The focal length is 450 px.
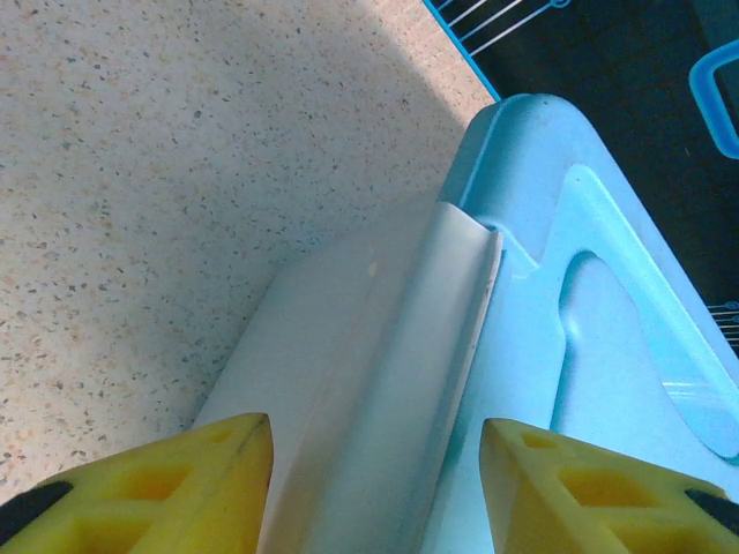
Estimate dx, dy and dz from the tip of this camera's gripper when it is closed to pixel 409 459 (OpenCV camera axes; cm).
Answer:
(0.6, 0.1, -0.7)

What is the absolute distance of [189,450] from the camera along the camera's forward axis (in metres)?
0.074

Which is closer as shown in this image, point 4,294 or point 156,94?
point 4,294

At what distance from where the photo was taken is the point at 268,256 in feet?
0.886

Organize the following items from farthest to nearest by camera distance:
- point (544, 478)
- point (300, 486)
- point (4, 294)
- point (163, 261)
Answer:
point (163, 261)
point (4, 294)
point (300, 486)
point (544, 478)

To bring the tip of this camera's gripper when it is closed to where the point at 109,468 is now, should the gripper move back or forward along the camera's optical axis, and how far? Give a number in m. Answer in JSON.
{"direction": "back", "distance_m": 0.026}

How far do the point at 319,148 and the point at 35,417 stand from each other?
21.6 centimetres

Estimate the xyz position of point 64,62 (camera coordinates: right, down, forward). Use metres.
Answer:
(-0.147, -0.103, 0.214)

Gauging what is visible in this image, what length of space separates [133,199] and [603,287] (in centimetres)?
21.6

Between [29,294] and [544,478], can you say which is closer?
[544,478]

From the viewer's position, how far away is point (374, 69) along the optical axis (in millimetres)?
348

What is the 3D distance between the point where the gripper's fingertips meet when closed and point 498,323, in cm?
4.1

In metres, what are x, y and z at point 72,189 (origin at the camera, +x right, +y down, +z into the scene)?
(-0.140, -0.041, 0.209)

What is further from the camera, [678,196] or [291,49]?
[678,196]

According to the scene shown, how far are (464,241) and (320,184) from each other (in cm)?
20.7

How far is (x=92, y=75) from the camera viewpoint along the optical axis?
0.725 ft

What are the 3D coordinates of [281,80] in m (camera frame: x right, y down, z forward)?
(-0.057, -0.128, 0.291)

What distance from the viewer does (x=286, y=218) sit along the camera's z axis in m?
0.281

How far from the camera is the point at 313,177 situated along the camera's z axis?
298 millimetres

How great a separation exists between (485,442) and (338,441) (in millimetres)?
29

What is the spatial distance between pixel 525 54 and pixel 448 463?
454 mm

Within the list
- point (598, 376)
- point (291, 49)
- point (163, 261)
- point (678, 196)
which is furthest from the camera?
point (678, 196)

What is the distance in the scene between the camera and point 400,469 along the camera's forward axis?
0.085m

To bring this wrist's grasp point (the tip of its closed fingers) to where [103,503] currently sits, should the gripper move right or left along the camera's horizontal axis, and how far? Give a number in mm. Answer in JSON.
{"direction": "left", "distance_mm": 37}

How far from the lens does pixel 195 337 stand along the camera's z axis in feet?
0.778

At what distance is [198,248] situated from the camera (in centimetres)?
24.4

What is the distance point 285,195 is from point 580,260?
0.191 m
